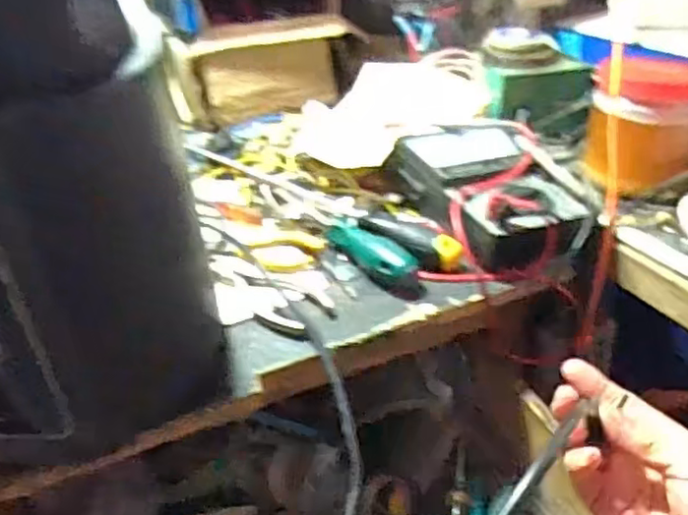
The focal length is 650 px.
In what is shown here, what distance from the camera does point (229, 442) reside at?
0.54 meters

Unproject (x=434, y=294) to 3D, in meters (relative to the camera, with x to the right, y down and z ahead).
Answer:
(0.068, 0.028, 0.487)

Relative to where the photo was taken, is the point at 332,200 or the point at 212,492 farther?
the point at 332,200

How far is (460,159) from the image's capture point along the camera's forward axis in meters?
0.55

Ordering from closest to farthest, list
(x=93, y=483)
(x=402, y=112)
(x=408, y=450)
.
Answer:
(x=93, y=483) → (x=408, y=450) → (x=402, y=112)

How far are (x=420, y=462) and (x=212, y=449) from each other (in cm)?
17.1

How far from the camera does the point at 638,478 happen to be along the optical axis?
39.2 cm

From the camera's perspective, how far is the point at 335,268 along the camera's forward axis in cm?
52.1

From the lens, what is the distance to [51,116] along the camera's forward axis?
330 millimetres

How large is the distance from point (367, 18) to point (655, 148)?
1.408 feet

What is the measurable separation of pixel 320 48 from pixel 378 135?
15.2 cm

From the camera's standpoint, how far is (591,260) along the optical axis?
53.2cm

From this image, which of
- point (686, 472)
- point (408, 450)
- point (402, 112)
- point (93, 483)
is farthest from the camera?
point (402, 112)

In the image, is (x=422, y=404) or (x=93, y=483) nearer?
(x=93, y=483)

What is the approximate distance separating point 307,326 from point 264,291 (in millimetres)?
55

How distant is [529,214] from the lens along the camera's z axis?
0.48 m

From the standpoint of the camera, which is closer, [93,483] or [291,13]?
[93,483]

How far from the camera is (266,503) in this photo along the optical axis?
20.92 inches

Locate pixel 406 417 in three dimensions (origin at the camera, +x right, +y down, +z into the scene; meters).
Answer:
(0.053, 0.134, 0.543)

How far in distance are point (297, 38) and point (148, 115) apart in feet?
1.24

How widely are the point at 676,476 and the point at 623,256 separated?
20.3 centimetres

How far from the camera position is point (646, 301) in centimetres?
50.1

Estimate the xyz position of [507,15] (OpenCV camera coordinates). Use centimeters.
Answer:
(18.4, -27.4, 72.4)
